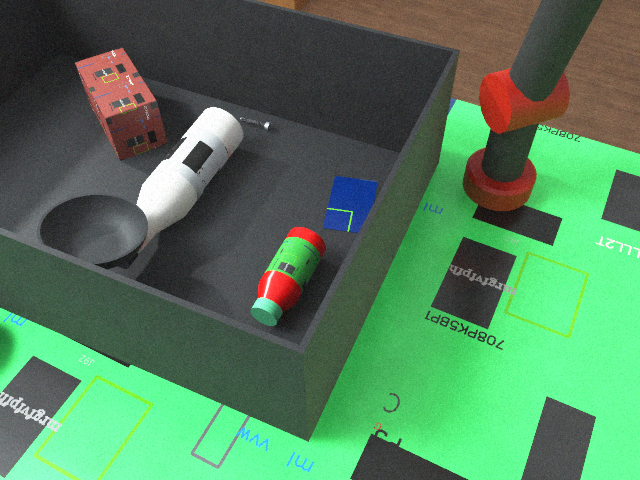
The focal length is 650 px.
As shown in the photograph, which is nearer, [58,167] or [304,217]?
[304,217]

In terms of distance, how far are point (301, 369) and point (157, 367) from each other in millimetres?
200

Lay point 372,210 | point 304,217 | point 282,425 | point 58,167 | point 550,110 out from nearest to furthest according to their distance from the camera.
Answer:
point 372,210
point 282,425
point 550,110
point 304,217
point 58,167

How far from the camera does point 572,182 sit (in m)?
0.805

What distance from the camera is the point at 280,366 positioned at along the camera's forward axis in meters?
0.503

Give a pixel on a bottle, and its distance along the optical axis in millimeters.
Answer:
(287,274), 665 millimeters

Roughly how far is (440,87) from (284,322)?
291mm

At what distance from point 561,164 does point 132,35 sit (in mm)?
597

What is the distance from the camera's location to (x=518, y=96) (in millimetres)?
654

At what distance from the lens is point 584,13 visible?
55.8cm

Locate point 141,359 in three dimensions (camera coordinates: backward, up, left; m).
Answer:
(-0.629, -0.116, 0.174)

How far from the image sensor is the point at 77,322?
628 mm

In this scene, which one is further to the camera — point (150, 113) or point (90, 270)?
point (150, 113)

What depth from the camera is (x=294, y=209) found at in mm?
778

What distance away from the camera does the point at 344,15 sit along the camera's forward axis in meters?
2.600

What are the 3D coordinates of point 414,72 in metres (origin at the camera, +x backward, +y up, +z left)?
(-0.734, 0.190, -0.107)

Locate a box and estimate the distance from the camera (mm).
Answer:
[122,103], 792 mm

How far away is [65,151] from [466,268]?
0.532 meters

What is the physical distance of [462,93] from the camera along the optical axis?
2291mm
